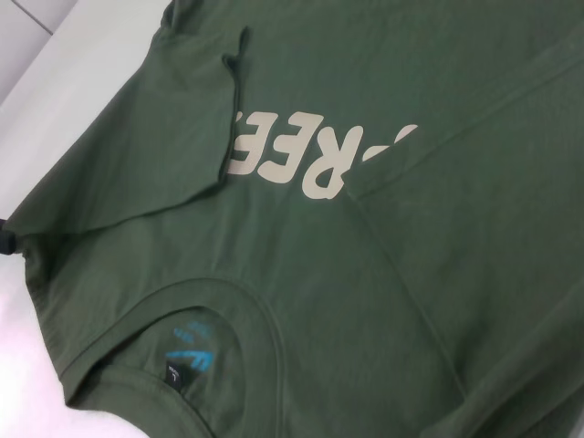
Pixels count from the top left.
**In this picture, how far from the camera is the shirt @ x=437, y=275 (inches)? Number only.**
10.5

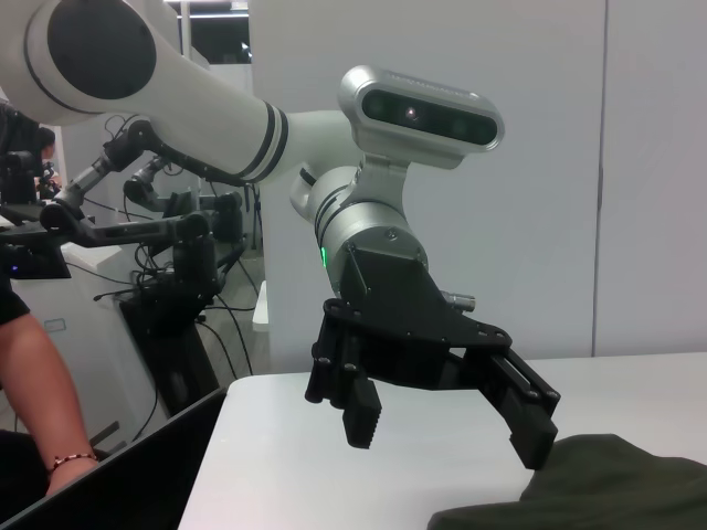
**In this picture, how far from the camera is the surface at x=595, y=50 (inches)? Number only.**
29.0

